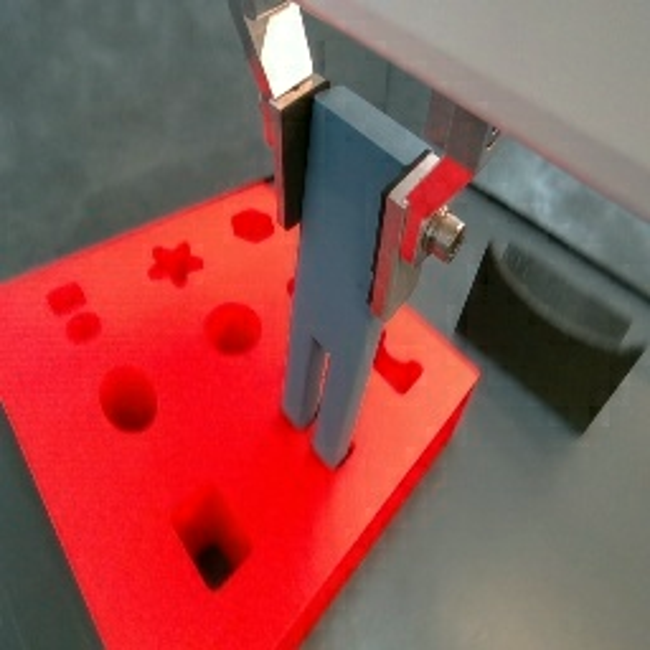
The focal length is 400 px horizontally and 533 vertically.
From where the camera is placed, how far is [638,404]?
13.62 inches

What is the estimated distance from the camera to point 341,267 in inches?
5.81

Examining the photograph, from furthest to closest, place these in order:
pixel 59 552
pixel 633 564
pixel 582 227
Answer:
pixel 582 227 > pixel 633 564 > pixel 59 552

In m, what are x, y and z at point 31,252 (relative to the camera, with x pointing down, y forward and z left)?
(-0.044, 0.310, 0.225)

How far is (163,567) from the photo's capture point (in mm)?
167

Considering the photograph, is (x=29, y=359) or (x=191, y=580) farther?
(x=29, y=359)

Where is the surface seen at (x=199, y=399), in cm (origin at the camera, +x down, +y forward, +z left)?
(3.0, 21.9, 6.5)

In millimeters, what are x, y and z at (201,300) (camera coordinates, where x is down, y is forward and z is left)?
(-13, 264, 77)

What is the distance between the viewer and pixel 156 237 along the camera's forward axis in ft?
0.964

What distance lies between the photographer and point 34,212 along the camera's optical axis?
312 millimetres

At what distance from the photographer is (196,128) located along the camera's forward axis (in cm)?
40.6

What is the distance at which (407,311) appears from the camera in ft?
0.949

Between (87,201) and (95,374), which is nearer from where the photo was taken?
(95,374)

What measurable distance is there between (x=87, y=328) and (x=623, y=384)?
43.7cm

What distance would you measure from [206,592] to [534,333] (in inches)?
10.88

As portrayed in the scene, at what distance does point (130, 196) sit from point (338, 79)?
32.8 centimetres

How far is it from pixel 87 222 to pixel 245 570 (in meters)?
0.276

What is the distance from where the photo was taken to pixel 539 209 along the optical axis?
0.505m

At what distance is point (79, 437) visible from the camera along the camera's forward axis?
0.195 metres

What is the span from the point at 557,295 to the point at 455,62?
0.372m

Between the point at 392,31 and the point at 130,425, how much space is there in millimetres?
227

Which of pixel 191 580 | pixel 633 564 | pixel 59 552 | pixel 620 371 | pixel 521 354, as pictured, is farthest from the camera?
pixel 521 354

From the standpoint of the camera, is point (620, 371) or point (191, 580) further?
point (620, 371)
